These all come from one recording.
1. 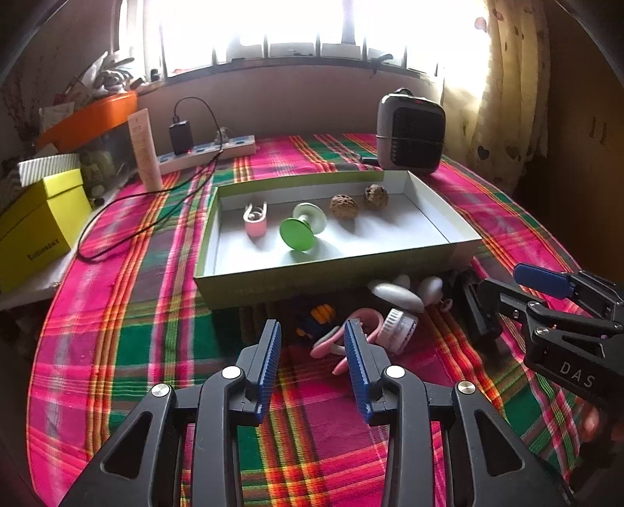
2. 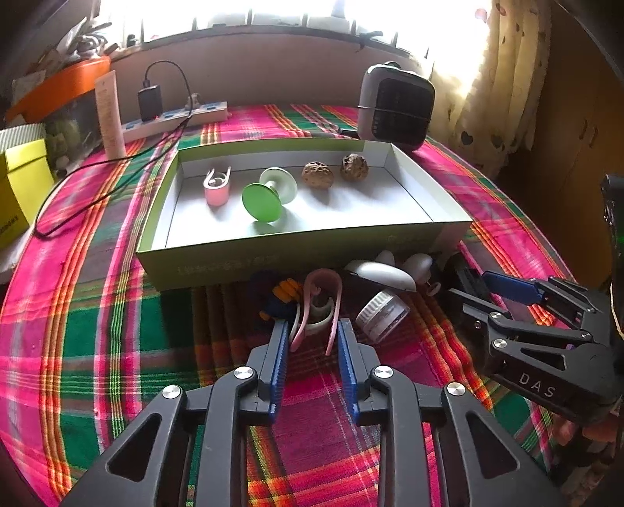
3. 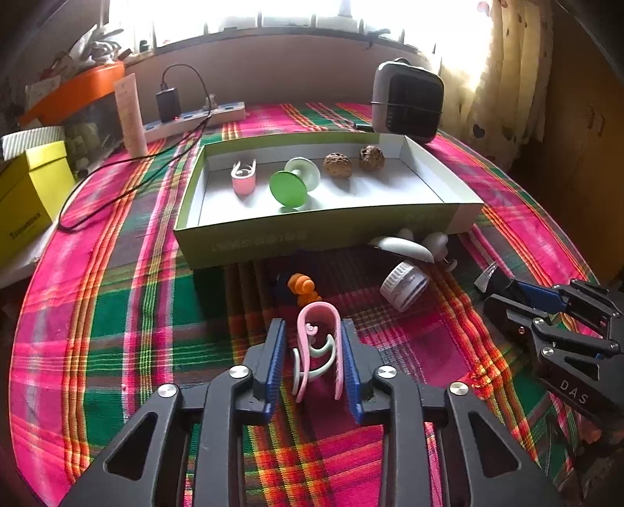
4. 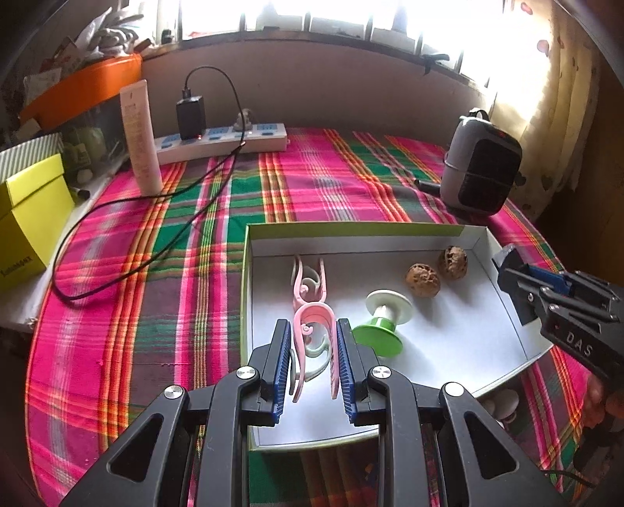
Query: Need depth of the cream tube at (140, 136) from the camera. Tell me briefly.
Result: The depth of the cream tube at (140, 136) is 18.9 centimetres.
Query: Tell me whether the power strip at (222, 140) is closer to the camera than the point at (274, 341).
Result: No
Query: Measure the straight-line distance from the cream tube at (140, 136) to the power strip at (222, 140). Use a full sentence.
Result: The distance separating the cream tube at (140, 136) and the power strip at (222, 140) is roughly 13.7 centimetres.
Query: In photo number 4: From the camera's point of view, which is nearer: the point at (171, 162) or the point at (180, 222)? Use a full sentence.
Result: Of the point at (171, 162) and the point at (180, 222), the one in front from the camera's view is the point at (180, 222).
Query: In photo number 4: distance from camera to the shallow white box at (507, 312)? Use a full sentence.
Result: Relative to the camera, the shallow white box at (507, 312) sits at a depth of 18.0 centimetres.
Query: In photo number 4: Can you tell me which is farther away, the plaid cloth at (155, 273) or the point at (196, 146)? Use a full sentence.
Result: Between the point at (196, 146) and the plaid cloth at (155, 273), the one that lies farther from the camera is the point at (196, 146).
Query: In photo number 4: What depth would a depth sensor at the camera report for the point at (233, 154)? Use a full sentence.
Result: Looking through the camera, the point at (233, 154) is about 29.6 centimetres away.
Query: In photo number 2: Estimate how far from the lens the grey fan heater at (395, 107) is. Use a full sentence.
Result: The distance from the camera to the grey fan heater at (395, 107) is 27.5 centimetres.
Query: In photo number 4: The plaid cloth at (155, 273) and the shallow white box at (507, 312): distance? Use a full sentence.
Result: Taking depth into account, the plaid cloth at (155, 273) and the shallow white box at (507, 312) are 33.2 centimetres apart.
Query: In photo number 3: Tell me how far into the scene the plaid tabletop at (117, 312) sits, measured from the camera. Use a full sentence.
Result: Seen from the camera, the plaid tabletop at (117, 312) lies at a depth of 12.5 centimetres.
